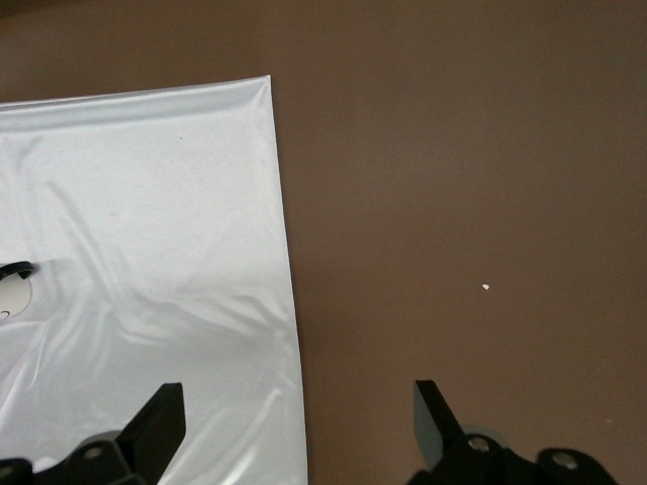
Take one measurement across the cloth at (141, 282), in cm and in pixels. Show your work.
Physical size ≈ 42.5 cm
Edge pixels: (33, 285), (290, 280)
Size in pixels = √((290 - 33)² + (285 - 280)²) = 257 px
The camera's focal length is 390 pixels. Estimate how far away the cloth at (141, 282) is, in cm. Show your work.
Depth = focal length · physical size / size in pixels = 390 · 42.5 / 257 = 64.5 cm
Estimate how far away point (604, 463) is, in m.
0.617
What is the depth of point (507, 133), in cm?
58.2
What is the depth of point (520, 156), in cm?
58.4
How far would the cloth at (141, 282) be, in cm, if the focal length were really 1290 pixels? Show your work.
Depth = focal length · physical size / size in pixels = 1290 · 42.5 / 257 = 213.3 cm
